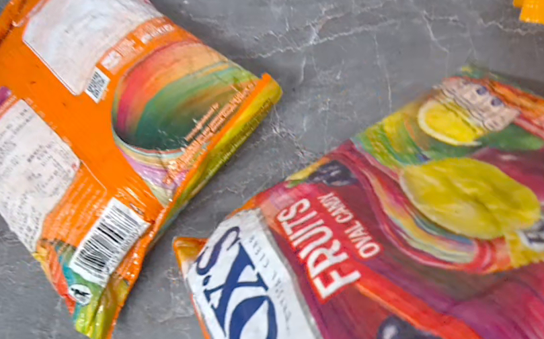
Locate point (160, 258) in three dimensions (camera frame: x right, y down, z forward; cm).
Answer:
(-5.1, 4.0, 21.8)

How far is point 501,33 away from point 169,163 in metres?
0.148

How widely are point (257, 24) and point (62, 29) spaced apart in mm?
94

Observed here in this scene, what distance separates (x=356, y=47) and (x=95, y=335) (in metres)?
0.168

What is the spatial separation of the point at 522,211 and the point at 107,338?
0.179 meters

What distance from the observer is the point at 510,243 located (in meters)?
0.097

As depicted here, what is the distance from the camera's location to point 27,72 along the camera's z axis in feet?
0.818

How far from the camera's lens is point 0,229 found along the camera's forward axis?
0.852 ft

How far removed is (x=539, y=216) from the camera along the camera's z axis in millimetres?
101

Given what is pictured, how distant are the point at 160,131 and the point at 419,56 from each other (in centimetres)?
11.5

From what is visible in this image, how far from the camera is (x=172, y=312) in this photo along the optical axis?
20.7cm

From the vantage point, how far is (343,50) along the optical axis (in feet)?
0.713

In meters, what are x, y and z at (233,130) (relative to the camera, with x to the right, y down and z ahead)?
(-0.015, -0.014, 0.200)

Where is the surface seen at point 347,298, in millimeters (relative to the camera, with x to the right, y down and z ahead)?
(16, 26, 92)

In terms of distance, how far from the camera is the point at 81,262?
20.1 cm

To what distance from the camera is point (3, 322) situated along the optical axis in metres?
0.240

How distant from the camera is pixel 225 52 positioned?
0.242m

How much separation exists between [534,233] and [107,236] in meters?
0.164
